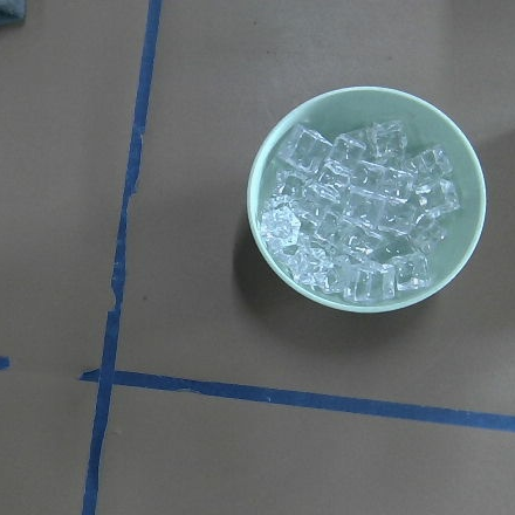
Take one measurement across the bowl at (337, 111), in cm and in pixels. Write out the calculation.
Physical span ≈ 13.7 cm
Edge pixels: (247, 199), (485, 199)
Span in the image = 485 - 247 = 238 px
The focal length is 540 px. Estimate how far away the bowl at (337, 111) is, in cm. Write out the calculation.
Depth = focal length · physical span / span in the image = 540 · 13.7 / 238 = 31.1 cm
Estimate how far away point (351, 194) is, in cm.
34.6
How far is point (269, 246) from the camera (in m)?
0.34
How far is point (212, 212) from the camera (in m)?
0.39
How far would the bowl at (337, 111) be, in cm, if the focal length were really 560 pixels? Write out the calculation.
Depth = focal length · physical span / span in the image = 560 · 13.7 / 238 = 32.2 cm
